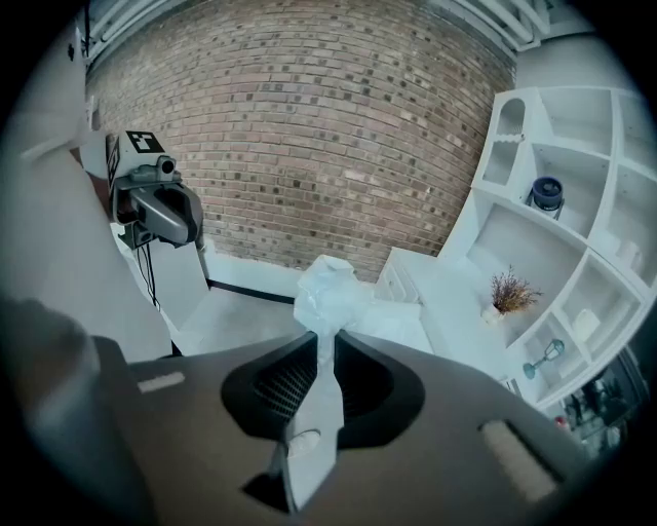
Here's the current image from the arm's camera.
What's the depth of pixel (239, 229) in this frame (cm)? 101.6 cm.
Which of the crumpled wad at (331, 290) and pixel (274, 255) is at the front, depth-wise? The crumpled wad at (331, 290).
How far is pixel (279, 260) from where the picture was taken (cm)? 115.2 cm.
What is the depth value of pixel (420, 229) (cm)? 99.2 cm.
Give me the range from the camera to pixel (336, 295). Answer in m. 0.116 m.
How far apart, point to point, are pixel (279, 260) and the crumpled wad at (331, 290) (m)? 1.102 m.
